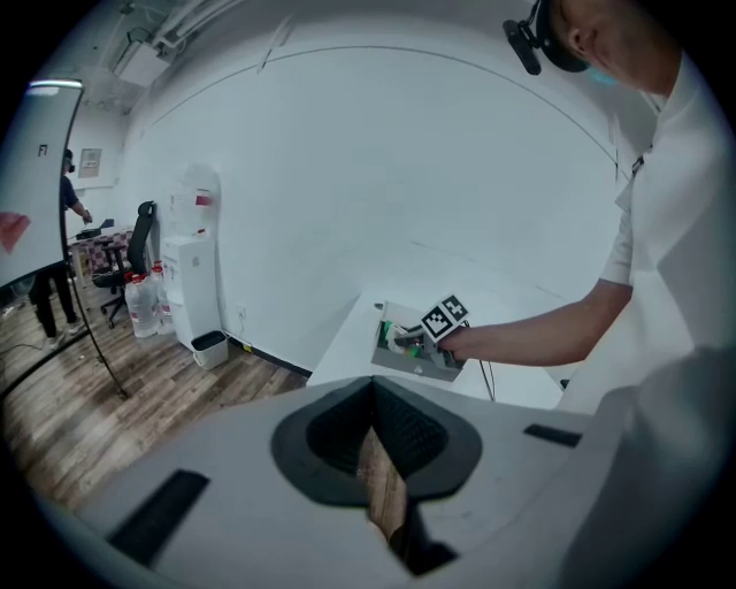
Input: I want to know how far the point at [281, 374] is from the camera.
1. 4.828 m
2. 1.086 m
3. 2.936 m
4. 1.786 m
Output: 2
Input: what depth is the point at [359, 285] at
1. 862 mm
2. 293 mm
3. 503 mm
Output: 1
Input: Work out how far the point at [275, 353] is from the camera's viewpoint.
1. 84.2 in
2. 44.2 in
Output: 2
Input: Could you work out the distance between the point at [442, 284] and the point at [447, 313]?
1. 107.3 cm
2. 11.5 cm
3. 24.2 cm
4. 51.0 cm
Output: 4
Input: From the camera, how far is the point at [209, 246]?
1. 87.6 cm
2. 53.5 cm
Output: 1
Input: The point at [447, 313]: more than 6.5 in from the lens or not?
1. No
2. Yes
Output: 2
